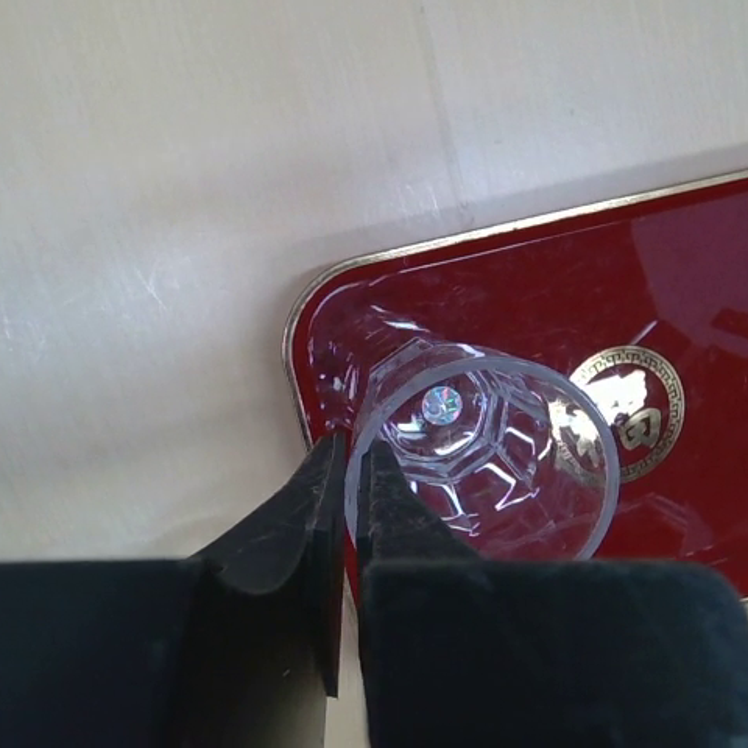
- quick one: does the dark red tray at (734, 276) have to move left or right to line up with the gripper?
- left
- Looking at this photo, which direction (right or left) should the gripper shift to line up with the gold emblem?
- right
